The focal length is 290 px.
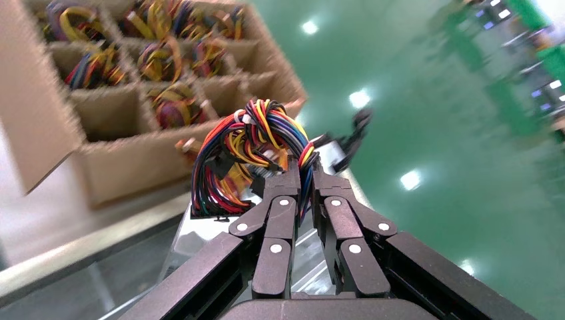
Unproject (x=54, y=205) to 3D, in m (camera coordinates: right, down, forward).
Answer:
(-0.424, 0.078, 0.531)

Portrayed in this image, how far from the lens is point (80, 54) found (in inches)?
16.39

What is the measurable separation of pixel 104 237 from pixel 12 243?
0.216 metres

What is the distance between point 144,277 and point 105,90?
292mm

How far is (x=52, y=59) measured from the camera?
398mm

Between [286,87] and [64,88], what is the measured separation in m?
0.363

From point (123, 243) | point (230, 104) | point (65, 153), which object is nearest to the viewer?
point (65, 153)

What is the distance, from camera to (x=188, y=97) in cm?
48.2

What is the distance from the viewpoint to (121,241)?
1.424ft

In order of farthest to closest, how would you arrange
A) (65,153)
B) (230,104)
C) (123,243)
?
1. (230,104)
2. (123,243)
3. (65,153)

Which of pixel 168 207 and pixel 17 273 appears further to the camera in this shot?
pixel 168 207

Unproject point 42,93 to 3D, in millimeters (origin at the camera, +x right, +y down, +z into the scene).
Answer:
(-301, -87, 358)

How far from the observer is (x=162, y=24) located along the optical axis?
0.482 meters

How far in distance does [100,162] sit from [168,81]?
180 millimetres

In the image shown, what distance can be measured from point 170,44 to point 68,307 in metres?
0.427

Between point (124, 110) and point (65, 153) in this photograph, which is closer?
point (65, 153)

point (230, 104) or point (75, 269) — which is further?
point (230, 104)

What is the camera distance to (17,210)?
505 mm

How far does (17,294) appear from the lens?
1.247 feet

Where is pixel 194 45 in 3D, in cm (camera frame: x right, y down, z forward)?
(-15.8, -20.6, 50.6)

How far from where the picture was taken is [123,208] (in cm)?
56.7

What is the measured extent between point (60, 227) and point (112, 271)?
16.5cm

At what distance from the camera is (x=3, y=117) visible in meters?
0.398
